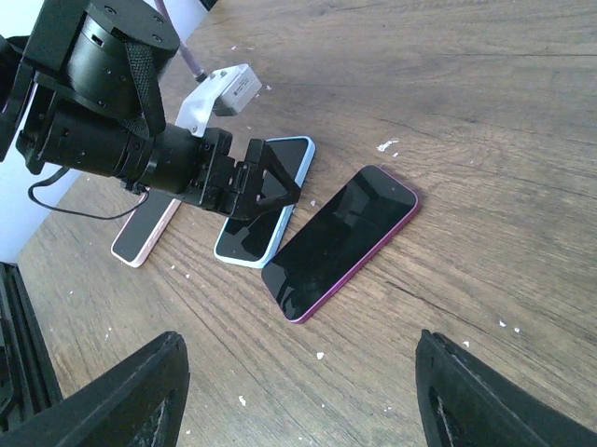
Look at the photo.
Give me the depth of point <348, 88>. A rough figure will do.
16 inches
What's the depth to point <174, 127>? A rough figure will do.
12 inches
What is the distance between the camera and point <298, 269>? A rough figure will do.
13 inches
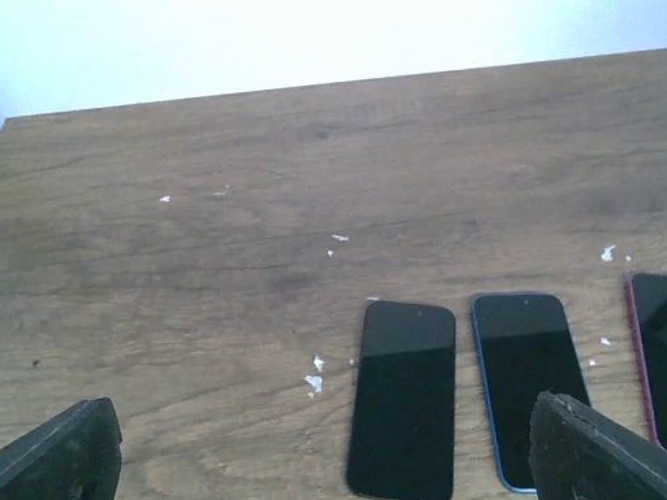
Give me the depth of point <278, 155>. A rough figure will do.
21 inches
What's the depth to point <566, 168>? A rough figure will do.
20 inches
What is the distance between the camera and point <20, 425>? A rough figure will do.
15 inches
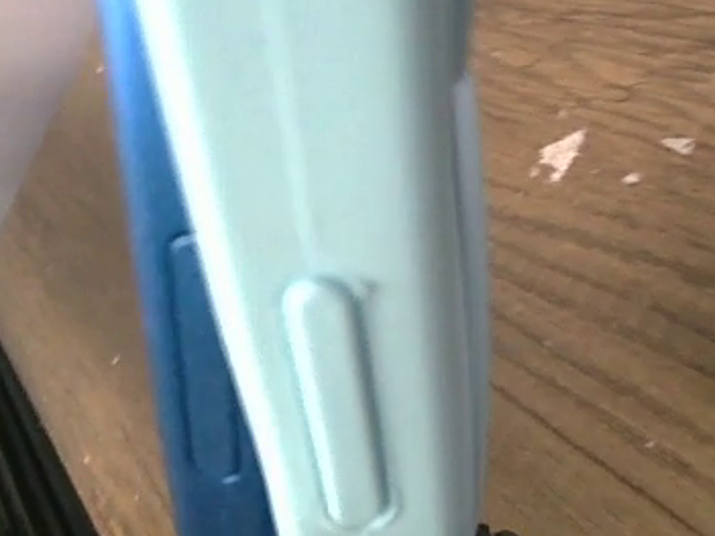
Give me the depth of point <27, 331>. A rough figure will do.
22 inches
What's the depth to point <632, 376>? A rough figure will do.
9 inches
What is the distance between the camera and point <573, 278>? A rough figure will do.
10 inches
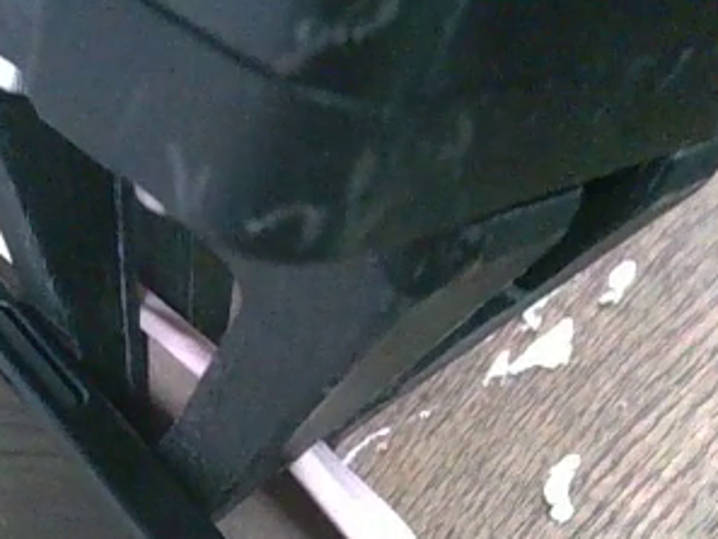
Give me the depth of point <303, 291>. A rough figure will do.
3 inches
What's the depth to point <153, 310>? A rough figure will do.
4 inches
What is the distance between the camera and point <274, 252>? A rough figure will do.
2 inches
